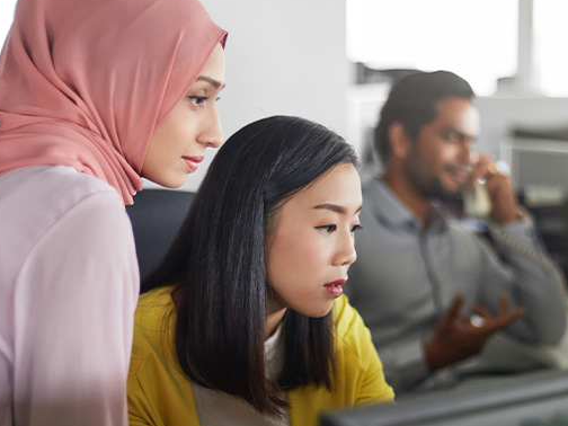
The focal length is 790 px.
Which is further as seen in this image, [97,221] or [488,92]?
[488,92]

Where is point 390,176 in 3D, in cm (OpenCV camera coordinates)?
(19, -7, 142)

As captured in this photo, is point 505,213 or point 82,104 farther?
point 505,213

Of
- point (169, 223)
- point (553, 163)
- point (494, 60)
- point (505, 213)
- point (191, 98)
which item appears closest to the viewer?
point (191, 98)

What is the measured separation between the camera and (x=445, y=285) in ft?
4.68

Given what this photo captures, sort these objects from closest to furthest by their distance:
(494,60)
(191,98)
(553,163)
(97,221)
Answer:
1. (97,221)
2. (191,98)
3. (494,60)
4. (553,163)

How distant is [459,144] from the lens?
1394 mm

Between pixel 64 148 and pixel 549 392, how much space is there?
0.40 m

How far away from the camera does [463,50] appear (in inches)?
49.6

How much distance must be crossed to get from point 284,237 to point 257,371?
5.3 inches

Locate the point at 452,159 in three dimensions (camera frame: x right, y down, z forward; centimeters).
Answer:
(30, -10, 139)

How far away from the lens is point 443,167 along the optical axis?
1388 millimetres

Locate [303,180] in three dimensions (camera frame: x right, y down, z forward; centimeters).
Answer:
(2, -3, 72)

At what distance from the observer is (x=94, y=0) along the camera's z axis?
0.68m

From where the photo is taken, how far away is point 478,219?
168 centimetres

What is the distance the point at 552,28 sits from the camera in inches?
52.4

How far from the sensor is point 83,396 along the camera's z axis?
0.57 m

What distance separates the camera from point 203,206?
0.74 metres

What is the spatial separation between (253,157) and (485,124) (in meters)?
2.00

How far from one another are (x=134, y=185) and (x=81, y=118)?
0.26 ft

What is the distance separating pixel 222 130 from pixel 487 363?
0.97m

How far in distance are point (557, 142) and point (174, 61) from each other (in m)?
1.81

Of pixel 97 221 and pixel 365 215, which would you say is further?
pixel 365 215
